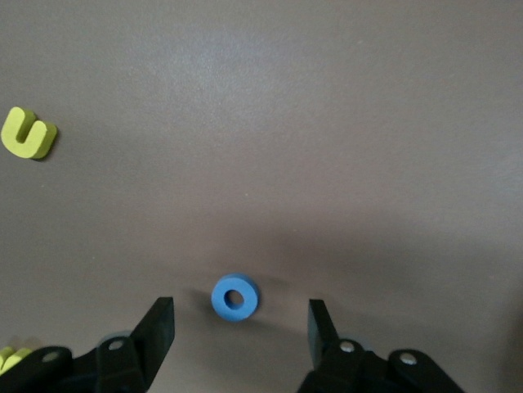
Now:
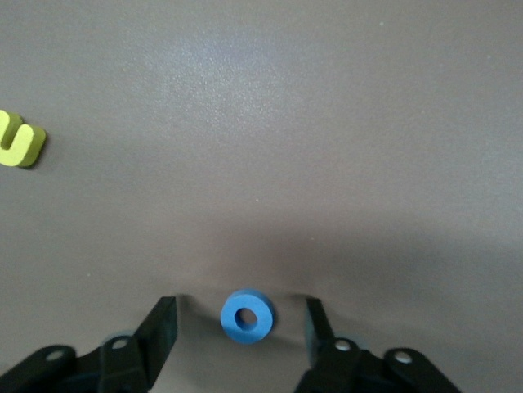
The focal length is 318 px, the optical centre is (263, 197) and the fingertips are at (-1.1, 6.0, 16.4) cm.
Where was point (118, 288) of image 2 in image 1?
[119, 271]
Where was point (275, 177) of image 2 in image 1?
[263, 175]
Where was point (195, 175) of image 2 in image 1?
[192, 171]
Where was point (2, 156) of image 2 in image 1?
[17, 149]
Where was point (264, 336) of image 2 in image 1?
[249, 315]
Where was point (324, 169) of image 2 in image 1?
[306, 169]
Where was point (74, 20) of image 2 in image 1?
[85, 28]
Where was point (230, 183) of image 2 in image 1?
[222, 179]
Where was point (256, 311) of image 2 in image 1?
[243, 293]
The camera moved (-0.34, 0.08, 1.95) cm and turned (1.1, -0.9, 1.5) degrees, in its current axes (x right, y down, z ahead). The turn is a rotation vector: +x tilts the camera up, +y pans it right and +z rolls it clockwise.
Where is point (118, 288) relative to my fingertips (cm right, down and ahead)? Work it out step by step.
Match in image 1: (119, 271)
Lens distortion: small
Corrected for the turn = (119, 271) rotated by (-1.1, 0.9, -1.5) degrees = (126, 281)
Disparity in x = 126 - 118 = 8 px, too small to triangulate
Depth: about 16.5 cm
Right of the camera = (x - centre x) * depth / focal length = (118 - 263) * 16.5 / 318 = -7.5 cm
Down from the camera = (y - centre y) * depth / focal length = (288 - 197) * 16.5 / 318 = 4.7 cm
From the fingertips = (right, down, depth) - fingertips = (-7.5, 4.7, 16.5) - (-1.1, 6.0, 16.4) = (-6.4, -1.3, 0.1) cm
Is that point where the fingertips would close? no
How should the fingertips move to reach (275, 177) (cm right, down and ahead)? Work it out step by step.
Match in image 1: (263, 175)
Lens distortion: small
Corrected for the turn = (263, 175) rotated by (-1.1, 0.9, -1.5) degrees = (267, 181)
Disparity in x = 267 - 275 = -8 px, too small to triangulate
Depth: about 15.2 cm
Right of the camera = (x - centre x) * depth / focal length = (275 - 263) * 15.2 / 318 = 0.6 cm
Down from the camera = (y - centre y) * depth / focal length = (177 - 197) * 15.2 / 318 = -1.0 cm
From the fingertips = (right, down, depth) - fingertips = (0.6, -1.0, 15.2) - (-1.1, 6.0, 16.4) = (1.7, -7.0, -1.2) cm
Is that point where the fingertips would close? no
